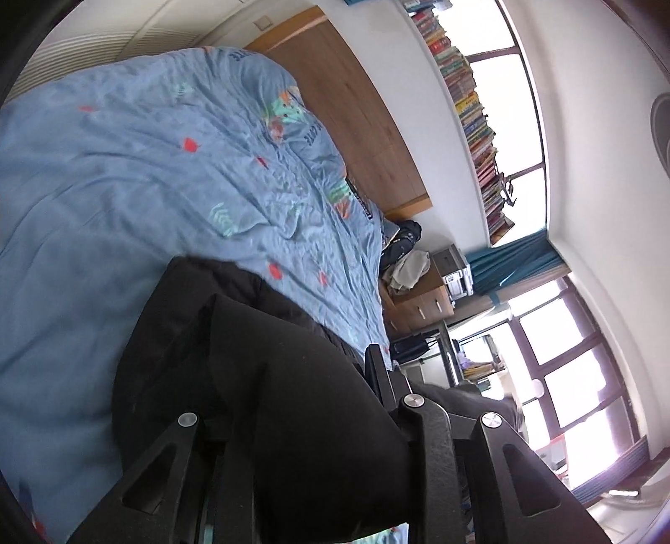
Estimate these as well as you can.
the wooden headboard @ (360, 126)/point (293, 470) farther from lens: the wooden headboard @ (360, 126)
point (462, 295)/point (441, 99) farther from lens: point (462, 295)
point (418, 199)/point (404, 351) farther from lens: point (404, 351)
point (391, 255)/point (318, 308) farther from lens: point (391, 255)
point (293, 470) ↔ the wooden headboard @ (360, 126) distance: 1.59 m
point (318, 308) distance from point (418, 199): 1.35 m
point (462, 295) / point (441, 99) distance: 1.62 m
